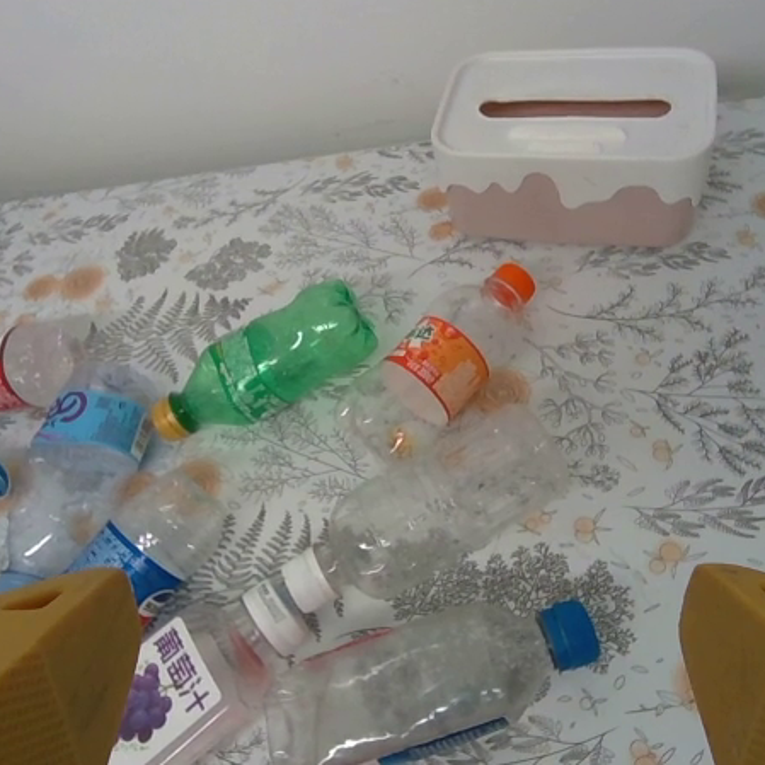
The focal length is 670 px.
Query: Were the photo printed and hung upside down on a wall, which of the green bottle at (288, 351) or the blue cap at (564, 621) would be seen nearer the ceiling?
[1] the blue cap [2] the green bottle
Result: 1
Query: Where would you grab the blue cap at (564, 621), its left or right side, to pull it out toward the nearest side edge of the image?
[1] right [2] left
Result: 1
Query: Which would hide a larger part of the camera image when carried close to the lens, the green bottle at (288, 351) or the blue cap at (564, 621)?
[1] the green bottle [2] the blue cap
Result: 1
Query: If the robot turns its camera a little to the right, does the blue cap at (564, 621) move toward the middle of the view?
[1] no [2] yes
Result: 2
